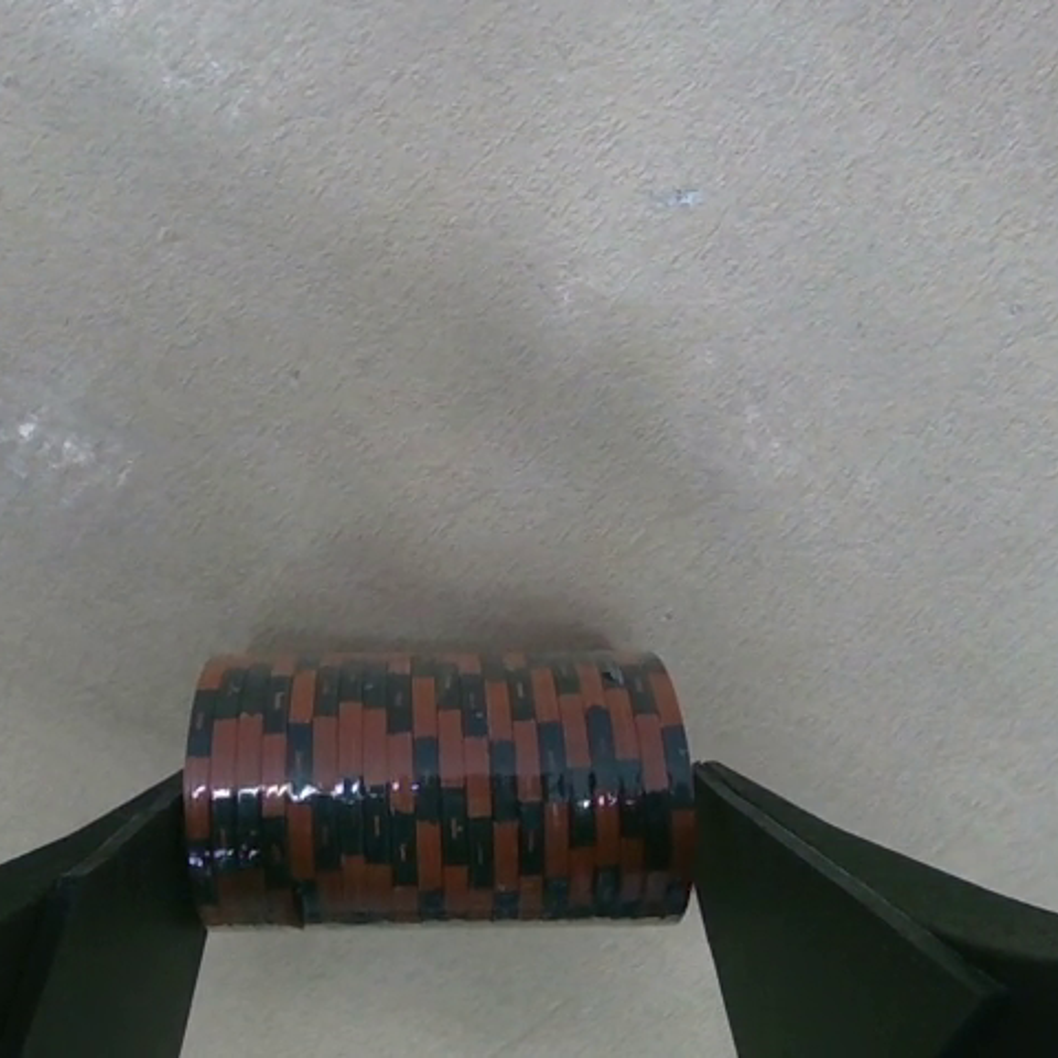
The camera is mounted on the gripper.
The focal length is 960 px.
<question>How wide is the red-and-black striped poker chip roll seen at 428,787, for grasping purposes?
Options: 35 millimeters | 20 millimeters</question>
<answer>35 millimeters</answer>
<question>What's the overall length of the red-and-black striped poker chip roll seen at 428,787?
Options: 134 millimeters | 65 millimeters | 31 millimeters</question>
<answer>65 millimeters</answer>
